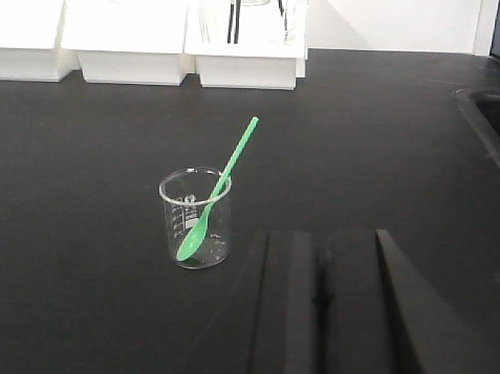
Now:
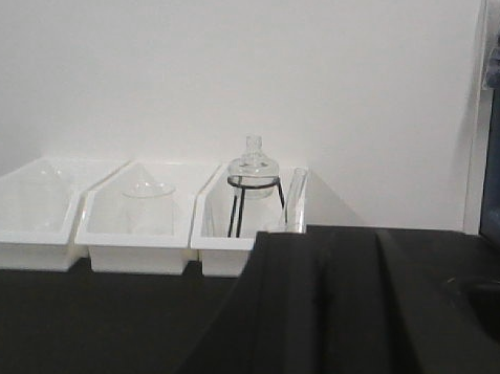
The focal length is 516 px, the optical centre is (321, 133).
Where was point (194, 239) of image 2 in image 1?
[189, 45]
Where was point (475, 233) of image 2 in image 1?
[486, 54]
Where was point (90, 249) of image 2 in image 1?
[80, 57]
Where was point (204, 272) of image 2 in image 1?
[203, 83]
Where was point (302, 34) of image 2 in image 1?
out of view
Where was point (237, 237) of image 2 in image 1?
[235, 43]
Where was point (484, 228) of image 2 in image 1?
[496, 48]
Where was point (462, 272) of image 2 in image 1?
[471, 85]
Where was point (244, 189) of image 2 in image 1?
out of view
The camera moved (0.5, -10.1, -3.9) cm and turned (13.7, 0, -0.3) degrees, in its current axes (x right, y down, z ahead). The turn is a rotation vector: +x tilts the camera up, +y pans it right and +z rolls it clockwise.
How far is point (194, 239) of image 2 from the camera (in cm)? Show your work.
Match in image 1: (189, 45)
Lens distortion: small
Corrected for the turn = (189, 45) rotated by (-13.7, 0, 0.3) degrees = (191, 169)
Shift in y = 169 - 239 = -70 px
Pixels from centre = 169 - 133 = 36 px
Depth = (focal length × move down - pixels from centre × move ahead) / shift = (516 × (-10.1) - 36 × (-3.9)) / (-70) = (-5211.6 - (-140.4)) / (-70) = -5071.2 / (-70) = 72.4 cm
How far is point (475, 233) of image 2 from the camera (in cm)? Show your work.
Match in image 1: (486, 54)
Lens distortion: small
Corrected for the turn = (486, 54) rotated by (-13.7, 0, 0.3) degrees = (485, 179)
Shift in y = 179 - 233 = -54 px
Pixels from centre = 179 - 133 = 46 px
Depth = (focal length × move down - pixels from centre × move ahead) / shift = (516 × (-10.1) - 46 × (-3.9)) / (-54) = (-5211.6 - (-179.4)) / (-54) = -5032.2 / (-54) = 93.2 cm
